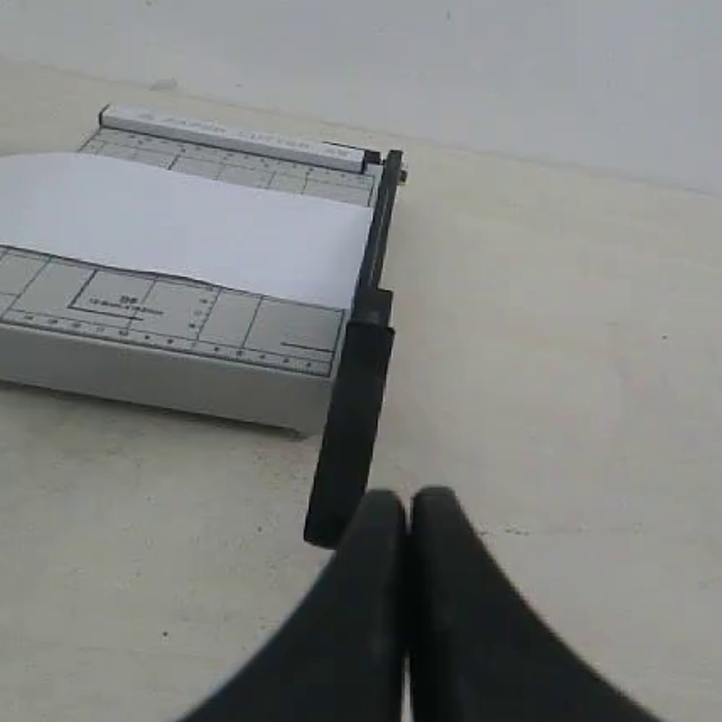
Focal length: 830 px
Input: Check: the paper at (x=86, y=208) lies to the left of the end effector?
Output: yes
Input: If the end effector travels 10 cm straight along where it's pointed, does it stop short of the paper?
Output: yes
